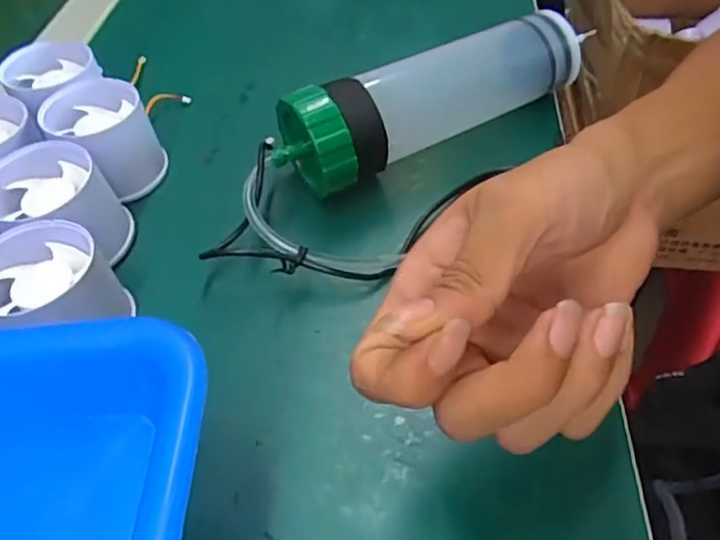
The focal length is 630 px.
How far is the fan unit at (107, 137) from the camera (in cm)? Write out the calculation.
Edge pixels: (56, 92), (162, 181)
Physical span ≈ 7.9 cm
Span in the image = √((162 − 56)² + (181 − 92)²) = 138 px
Depth = focal length × physical span / span in the image = 630 × 7.9 / 138 = 36.1 cm
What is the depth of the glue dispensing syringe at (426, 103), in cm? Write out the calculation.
Edge pixels: (272, 161), (574, 31)
Physical span ≈ 19.9 cm
Span in the image = √((574 − 272)² + (161 − 31)²) = 329 px
Depth = focal length × physical span / span in the image = 630 × 19.9 / 329 = 38.1 cm
